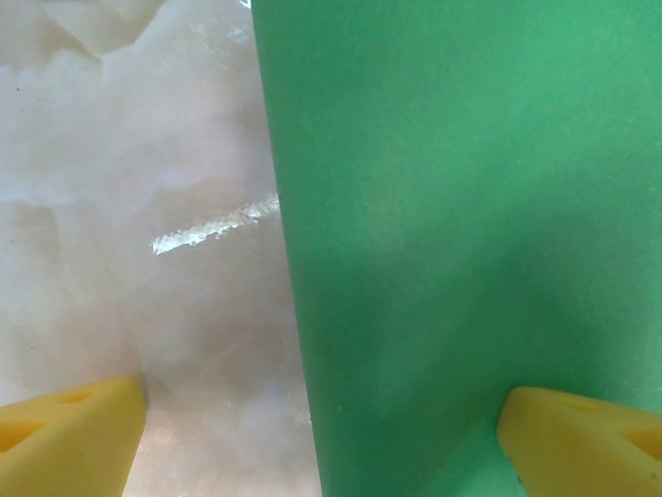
Can you tell how far the bare table at (125, 155) is from the camera? No need to be exact. Spell it out.

Eight centimetres.

How far apart, point to point, are the bare table at (125, 155) and the spot at pixel (414, 84)? No need to be exact. Spell it out.

Six centimetres.

The spot at pixel (151, 446) vs the spot at pixel (414, 84): is the first one nearer the camera? Write 1 for yes and 0 for no.

0

How far away from the viewer does the flat sheet at (465, 207) sit? No need to be exact. Spell it out.

Eight centimetres.

Could you work out the distance between the spot at pixel (487, 116) and the spot at pixel (28, 233)? No need to be exact. Spell it out.

Ten centimetres.

